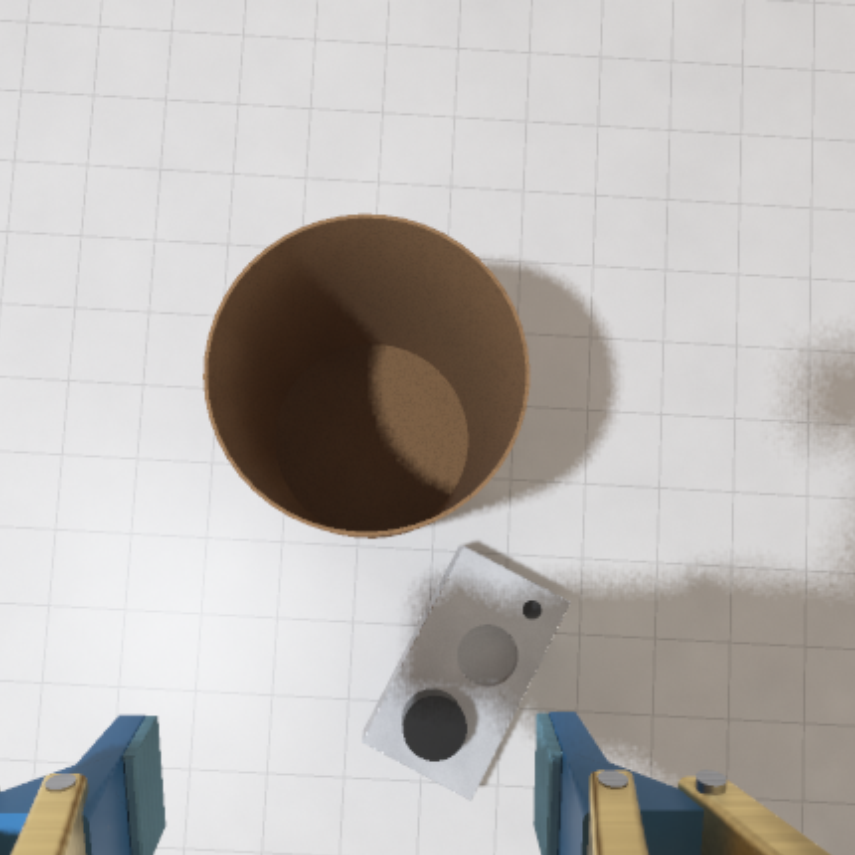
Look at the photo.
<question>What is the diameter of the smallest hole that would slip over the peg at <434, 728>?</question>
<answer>2.6 cm</answer>
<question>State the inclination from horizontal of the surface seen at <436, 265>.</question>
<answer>90 degrees</answer>
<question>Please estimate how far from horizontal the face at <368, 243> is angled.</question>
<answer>90 degrees</answer>
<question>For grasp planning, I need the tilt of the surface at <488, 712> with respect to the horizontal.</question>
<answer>0 degrees</answer>
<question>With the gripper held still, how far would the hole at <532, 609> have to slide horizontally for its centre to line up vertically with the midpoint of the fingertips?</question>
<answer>7.3 cm</answer>
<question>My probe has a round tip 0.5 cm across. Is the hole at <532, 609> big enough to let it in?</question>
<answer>yes</answer>
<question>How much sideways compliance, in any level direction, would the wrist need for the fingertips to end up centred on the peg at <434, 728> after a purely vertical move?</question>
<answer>4.1 cm</answer>
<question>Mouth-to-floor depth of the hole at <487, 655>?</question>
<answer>0.7 cm</answer>
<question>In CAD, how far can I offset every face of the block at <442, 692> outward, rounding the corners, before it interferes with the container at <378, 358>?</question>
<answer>1.7 cm</answer>
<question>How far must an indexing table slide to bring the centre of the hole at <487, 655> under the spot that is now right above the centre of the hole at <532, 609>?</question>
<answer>2.7 cm</answer>
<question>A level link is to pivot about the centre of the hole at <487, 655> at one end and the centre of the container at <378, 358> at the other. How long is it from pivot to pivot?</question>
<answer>10.8 cm</answer>
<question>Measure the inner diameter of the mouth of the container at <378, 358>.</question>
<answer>9.2 cm</answer>
